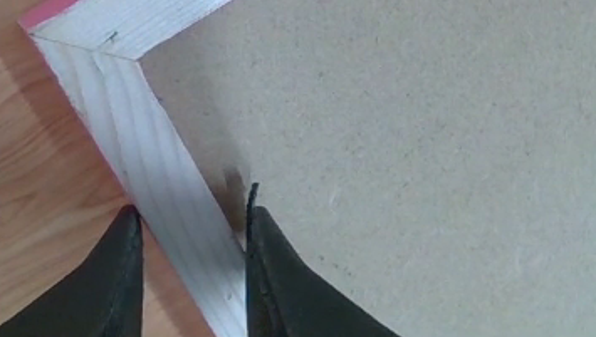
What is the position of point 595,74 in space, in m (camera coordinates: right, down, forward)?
(0.074, -0.024, 0.192)

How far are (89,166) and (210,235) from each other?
3.0cm

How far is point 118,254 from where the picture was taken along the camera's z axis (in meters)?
0.108

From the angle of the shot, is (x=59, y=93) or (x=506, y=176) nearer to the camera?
(x=59, y=93)

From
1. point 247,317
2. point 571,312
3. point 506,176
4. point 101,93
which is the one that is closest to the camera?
point 101,93

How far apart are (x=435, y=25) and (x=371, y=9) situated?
1.7cm

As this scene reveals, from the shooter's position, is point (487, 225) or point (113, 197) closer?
point (113, 197)

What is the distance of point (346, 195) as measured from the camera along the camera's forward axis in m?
0.172

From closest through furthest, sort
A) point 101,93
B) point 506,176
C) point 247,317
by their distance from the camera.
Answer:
point 101,93
point 247,317
point 506,176

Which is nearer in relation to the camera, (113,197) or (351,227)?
(113,197)

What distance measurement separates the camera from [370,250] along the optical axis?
18.0 centimetres

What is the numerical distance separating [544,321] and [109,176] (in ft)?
0.423

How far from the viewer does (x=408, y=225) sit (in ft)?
0.596

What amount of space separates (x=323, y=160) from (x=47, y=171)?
2.39 inches

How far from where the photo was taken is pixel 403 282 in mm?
187

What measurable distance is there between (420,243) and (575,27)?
0.065 meters

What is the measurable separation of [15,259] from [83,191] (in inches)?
0.77

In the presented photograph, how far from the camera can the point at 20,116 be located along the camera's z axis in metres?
0.137

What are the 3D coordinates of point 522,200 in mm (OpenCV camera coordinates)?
(56, 8, 194)

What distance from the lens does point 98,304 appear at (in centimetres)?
9.0

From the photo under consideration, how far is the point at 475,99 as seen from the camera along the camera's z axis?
17.8 centimetres

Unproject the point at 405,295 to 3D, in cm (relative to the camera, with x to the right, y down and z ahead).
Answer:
(2.6, 3.2, 18.8)

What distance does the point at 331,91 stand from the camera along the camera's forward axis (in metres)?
0.161
